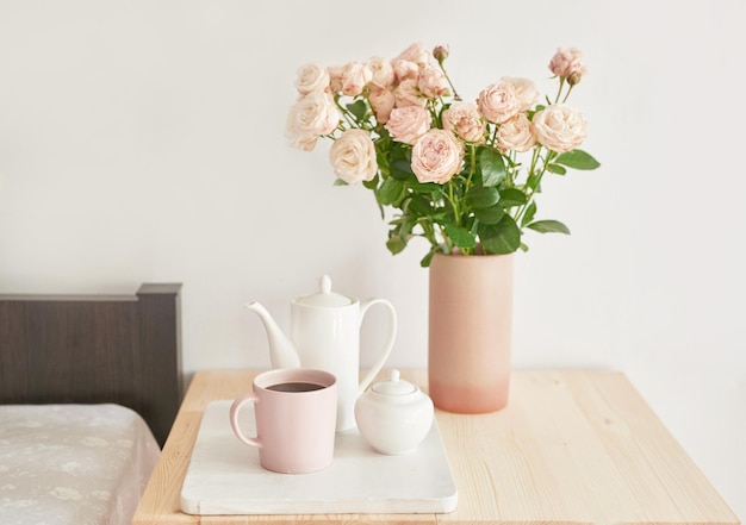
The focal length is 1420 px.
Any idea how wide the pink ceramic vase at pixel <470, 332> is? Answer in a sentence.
Side to side, the width of the pink ceramic vase at pixel <470, 332> is about 0.09m.

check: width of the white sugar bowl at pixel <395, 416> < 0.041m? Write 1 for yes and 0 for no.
0

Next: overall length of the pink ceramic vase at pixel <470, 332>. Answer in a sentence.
Tip to tip, the pink ceramic vase at pixel <470, 332> measures about 0.18m.

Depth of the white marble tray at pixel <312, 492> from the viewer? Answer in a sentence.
The camera sees the white marble tray at pixel <312, 492> at a depth of 1.40m.

